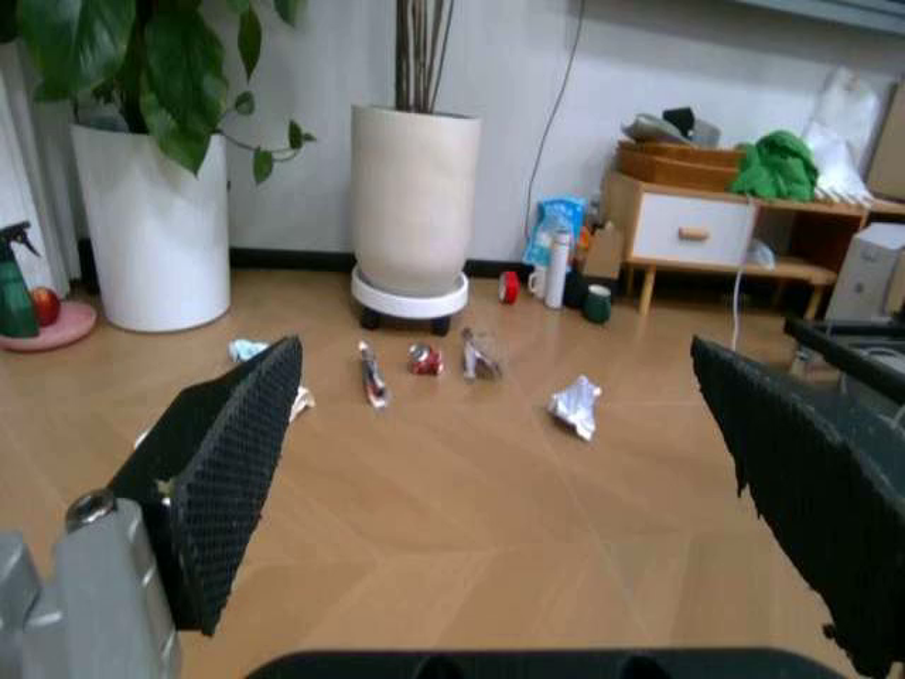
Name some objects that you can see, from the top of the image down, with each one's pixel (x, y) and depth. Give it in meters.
1. green cloth: [779, 164], 1.811 m
2. white plant pot: [413, 174], 1.269 m
3. clear plastic bottle: [591, 211], 1.915 m
4. wooden tv cabinet: [663, 228], 1.714 m
5. white plant pot: [159, 232], 1.196 m
6. white bottle: [560, 249], 1.719 m
7. dark green mug: [597, 302], 1.670 m
8. red apple: [47, 304], 1.177 m
9. crumpled silver foil wrapper: [482, 357], 1.260 m
10. crushed red can: [423, 360], 1.234 m
11. crumpled silver foil wrapper: [573, 405], 1.123 m

